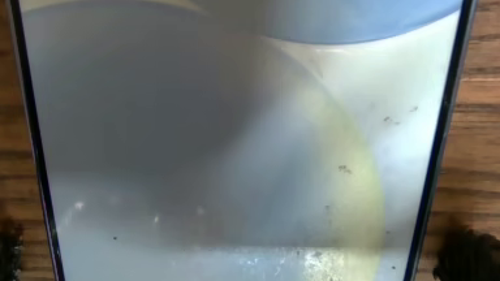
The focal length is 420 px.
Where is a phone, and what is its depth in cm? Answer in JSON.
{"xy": [242, 20], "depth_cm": 7.8}
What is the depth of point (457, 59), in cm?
7.8
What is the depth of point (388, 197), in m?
0.09
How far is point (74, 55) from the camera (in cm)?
8.0
